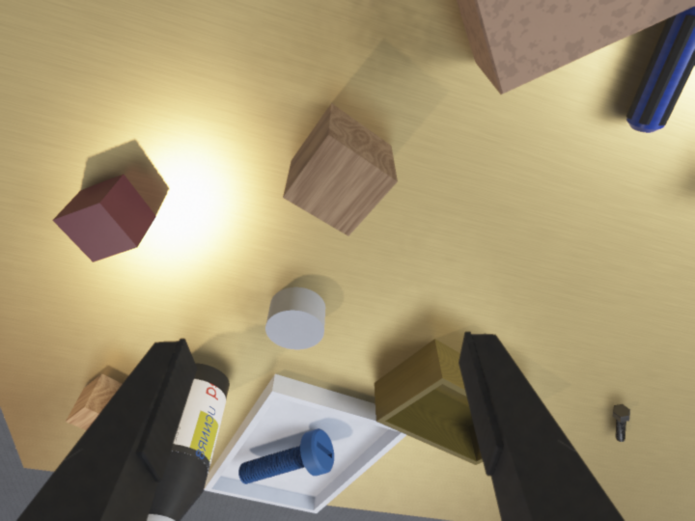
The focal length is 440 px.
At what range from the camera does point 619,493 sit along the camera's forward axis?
49.8 centimetres

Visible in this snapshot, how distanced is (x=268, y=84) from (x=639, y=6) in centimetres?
15.2

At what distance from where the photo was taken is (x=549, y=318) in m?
0.316

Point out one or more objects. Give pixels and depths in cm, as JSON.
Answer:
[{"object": "cylinder", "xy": [295, 318], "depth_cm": 28.5}, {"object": "cube", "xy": [340, 172], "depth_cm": 19.9}, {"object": "bottle", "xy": [192, 447], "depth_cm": 30.2}, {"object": "tray", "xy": [435, 409], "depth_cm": 38.5}, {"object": "bolt", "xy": [292, 458], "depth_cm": 39.6}, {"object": "block", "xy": [106, 219], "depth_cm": 22.6}]

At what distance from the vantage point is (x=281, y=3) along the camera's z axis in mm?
191

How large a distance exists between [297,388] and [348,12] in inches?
10.81

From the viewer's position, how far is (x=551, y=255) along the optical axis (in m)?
0.279

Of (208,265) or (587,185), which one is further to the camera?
(208,265)

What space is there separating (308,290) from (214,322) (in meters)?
0.078

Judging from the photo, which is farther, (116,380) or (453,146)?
(116,380)

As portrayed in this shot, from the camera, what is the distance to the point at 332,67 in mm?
207

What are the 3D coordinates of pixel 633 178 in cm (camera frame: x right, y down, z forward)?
(16.0, -4.6, 24.4)

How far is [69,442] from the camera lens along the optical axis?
1.409 feet

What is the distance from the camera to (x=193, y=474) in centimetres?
29.3

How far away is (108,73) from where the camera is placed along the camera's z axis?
0.209m

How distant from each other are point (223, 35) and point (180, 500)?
0.907 ft

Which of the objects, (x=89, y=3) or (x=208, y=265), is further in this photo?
(x=208, y=265)

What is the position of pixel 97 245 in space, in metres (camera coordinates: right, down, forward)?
(-0.136, -0.008, 0.237)
